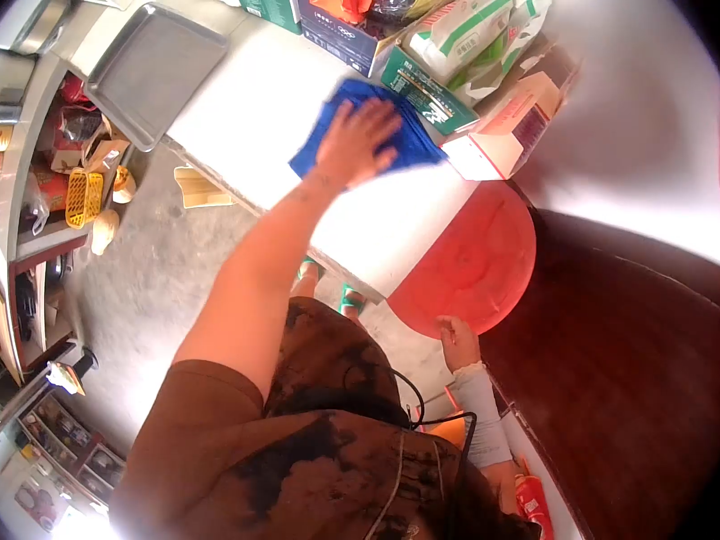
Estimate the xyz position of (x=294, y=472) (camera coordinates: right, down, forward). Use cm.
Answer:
(-4.8, 15.7, 16.8)

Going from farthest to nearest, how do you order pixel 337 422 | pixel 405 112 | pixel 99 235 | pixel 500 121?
1. pixel 99 235
2. pixel 405 112
3. pixel 500 121
4. pixel 337 422

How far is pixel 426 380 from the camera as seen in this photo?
138.8cm

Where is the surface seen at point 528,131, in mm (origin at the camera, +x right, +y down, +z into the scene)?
(281, -224, 352)

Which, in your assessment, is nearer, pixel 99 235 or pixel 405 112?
pixel 405 112

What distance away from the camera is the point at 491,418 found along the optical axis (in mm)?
398

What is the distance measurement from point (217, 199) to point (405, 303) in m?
0.911

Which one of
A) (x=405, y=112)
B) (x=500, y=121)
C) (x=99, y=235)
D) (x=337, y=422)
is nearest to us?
(x=337, y=422)

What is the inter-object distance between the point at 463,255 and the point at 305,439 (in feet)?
2.256

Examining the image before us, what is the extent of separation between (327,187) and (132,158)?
1268 mm

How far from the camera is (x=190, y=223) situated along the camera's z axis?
3.614ft

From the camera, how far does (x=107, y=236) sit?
37.94 inches

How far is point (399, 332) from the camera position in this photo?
1.347 meters

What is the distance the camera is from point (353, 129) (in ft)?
1.408

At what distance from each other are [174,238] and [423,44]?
1303 mm

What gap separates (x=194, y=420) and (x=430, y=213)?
1.579 feet

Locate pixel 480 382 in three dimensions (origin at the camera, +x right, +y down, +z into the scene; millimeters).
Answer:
(213, 195, 425)

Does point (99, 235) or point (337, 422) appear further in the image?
point (99, 235)

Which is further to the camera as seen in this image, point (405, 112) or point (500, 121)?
point (405, 112)

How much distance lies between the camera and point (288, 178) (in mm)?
473

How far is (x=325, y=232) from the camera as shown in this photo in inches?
19.46

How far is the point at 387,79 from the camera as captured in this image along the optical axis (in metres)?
0.404

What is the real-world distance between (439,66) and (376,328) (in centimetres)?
119.1
